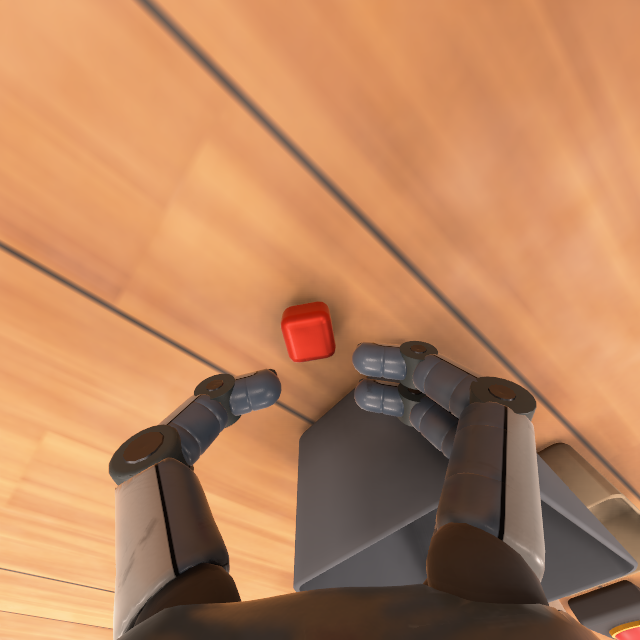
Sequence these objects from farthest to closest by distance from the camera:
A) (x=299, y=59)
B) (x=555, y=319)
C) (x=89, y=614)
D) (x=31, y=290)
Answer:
(x=89, y=614) → (x=555, y=319) → (x=31, y=290) → (x=299, y=59)

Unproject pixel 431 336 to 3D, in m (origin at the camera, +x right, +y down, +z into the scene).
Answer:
(0.074, 0.011, 0.158)

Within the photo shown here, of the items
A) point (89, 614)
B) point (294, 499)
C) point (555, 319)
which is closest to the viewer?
point (555, 319)

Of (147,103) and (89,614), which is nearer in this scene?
(147,103)

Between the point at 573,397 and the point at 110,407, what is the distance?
13.90 inches

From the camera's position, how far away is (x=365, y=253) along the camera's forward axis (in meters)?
0.132

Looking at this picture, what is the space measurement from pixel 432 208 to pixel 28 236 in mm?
208

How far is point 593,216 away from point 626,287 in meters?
0.059

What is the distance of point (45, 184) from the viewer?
4.41 inches

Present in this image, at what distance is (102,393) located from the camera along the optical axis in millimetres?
167

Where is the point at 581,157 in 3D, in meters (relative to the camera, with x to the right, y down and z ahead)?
(0.128, -0.080, 0.117)

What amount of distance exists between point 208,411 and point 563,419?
27.4 centimetres

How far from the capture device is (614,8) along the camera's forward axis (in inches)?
3.73

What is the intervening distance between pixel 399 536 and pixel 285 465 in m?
0.104

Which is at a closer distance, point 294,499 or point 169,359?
point 169,359

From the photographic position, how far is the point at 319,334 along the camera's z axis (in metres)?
0.126

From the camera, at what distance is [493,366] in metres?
0.171

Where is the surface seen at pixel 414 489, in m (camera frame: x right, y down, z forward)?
(0.038, 0.068, 0.096)

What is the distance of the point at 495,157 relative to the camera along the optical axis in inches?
4.53

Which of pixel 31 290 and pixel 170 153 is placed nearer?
pixel 170 153

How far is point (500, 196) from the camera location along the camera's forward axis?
0.123 metres

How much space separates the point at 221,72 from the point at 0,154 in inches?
4.20

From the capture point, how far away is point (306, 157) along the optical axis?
0.112m
